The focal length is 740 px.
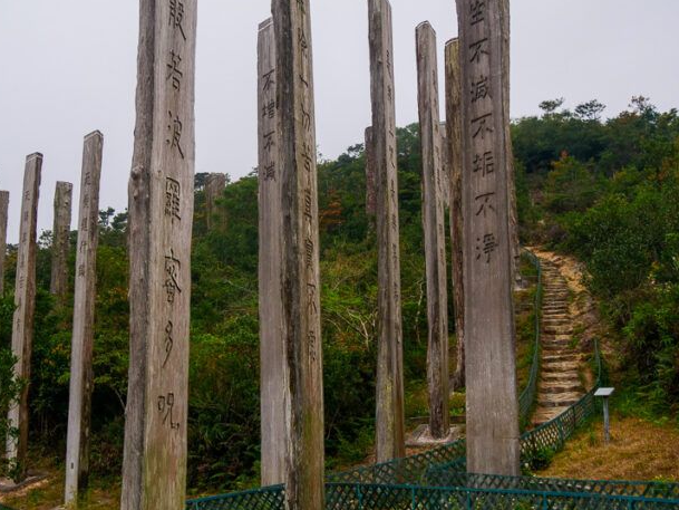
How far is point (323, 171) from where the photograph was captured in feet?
109

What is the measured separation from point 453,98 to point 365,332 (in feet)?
15.0

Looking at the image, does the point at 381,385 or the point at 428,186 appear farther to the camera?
the point at 428,186

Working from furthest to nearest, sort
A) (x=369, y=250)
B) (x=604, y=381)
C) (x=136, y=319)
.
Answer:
(x=369, y=250) > (x=604, y=381) > (x=136, y=319)

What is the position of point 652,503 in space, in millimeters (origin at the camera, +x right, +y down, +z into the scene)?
(2111, 1685, 5283)

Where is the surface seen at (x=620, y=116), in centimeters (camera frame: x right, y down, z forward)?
(1499, -746, 4131)

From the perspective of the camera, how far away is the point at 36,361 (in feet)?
53.7

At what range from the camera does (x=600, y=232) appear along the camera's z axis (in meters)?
19.9

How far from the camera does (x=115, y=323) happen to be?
15.7m

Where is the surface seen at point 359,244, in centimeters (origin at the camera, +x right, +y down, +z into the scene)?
(56, -31, 2215)

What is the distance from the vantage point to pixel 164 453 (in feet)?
12.9

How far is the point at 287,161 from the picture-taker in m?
6.44

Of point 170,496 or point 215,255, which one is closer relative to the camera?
point 170,496

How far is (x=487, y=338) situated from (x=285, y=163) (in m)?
2.36

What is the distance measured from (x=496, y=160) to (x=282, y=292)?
2.28 m

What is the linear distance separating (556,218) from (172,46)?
2923 cm

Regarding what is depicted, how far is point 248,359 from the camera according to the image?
12991mm

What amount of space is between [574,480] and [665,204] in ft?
38.5

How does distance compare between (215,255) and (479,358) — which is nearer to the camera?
(479,358)

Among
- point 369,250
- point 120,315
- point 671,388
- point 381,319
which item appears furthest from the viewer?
point 369,250

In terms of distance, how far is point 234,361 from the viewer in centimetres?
1296

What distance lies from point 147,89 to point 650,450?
7528 millimetres

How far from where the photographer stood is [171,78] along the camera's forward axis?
4234 mm
